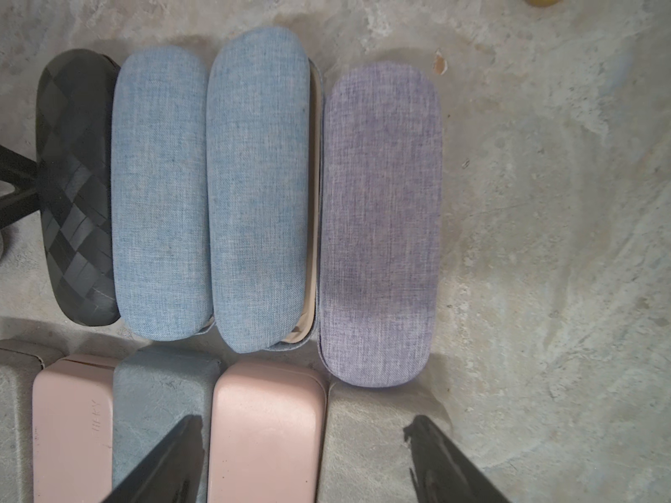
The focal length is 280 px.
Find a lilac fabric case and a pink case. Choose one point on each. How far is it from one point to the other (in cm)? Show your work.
Lilac fabric case: pixel (378, 275), depth ≈ 14.5 cm
Pink case: pixel (269, 400), depth ≈ 16.9 cm
Difference in the image plane ≈ 9.2 cm
Depth difference = 16.9 - 14.5 = 2.4 cm
Distance = sqrt(difference in the image plane^2 + depth difference^2) = sqrt(9.2^2 + 2.4^2) = 9.5 cm
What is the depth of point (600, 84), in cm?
14.9
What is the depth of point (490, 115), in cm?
15.9
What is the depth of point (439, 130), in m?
0.138
